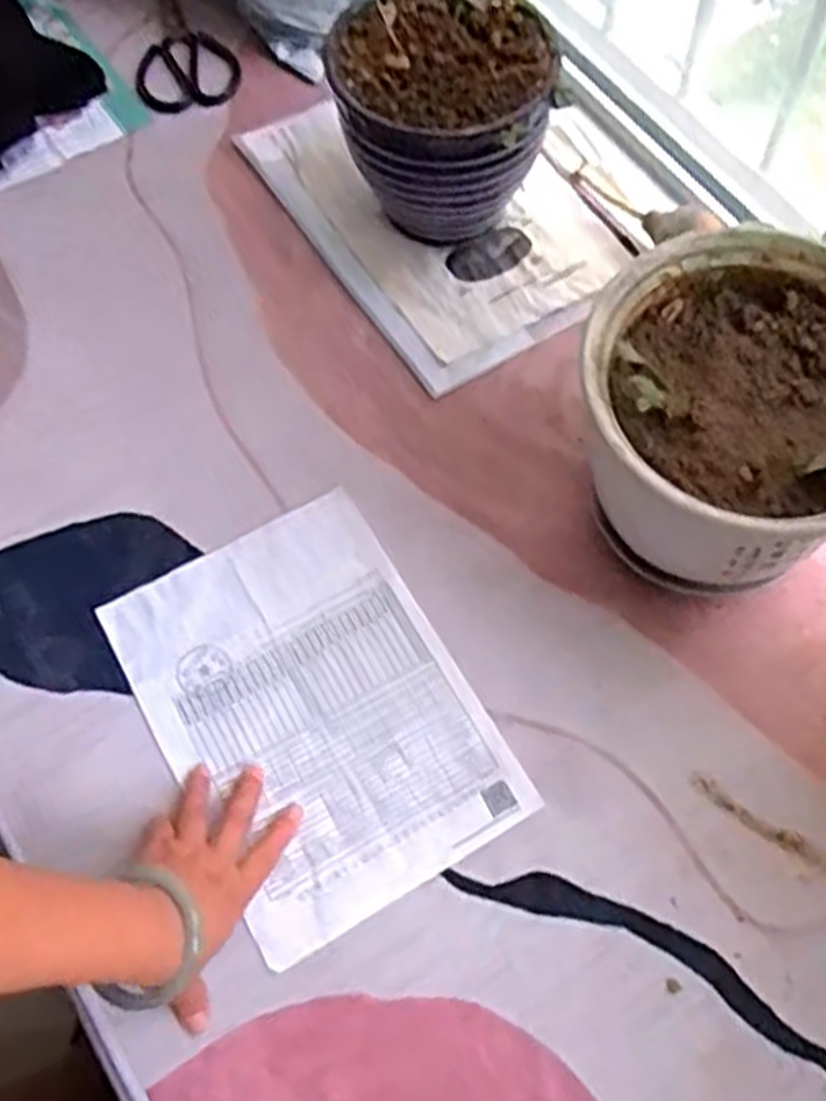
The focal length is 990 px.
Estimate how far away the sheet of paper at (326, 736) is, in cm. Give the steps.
Opposite edges: (233, 542), (410, 892)
Physical size ≈ 28.3 cm
Size in pixels = √((410 - 233)² + (892 - 542)²) = 392 px
Depth = focal length × physical size / size in pixels = 990 × 28.3 / 392 = 71.5 cm
